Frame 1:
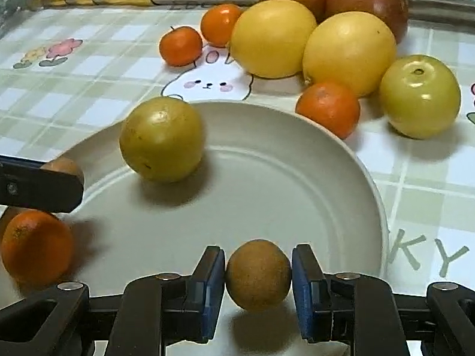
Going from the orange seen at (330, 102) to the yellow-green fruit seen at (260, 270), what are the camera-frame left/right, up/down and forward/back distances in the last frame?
left 39 mm, down 64 mm, back 111 mm
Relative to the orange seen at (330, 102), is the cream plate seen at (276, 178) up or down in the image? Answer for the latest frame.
down
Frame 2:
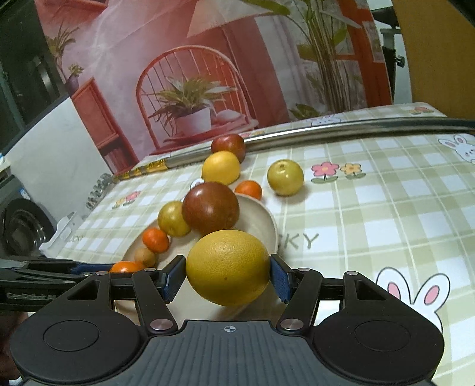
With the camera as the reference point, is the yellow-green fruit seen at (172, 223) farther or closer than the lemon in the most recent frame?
farther
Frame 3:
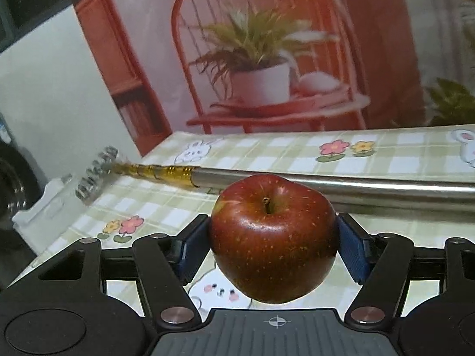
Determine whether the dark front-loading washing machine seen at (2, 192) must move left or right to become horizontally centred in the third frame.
right
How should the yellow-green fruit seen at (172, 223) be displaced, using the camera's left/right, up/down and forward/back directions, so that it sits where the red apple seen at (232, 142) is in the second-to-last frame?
right 75 mm, up 131 mm, forward 104 mm
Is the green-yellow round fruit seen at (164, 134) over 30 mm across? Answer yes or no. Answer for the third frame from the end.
yes
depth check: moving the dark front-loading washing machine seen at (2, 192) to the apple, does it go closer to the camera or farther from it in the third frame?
closer
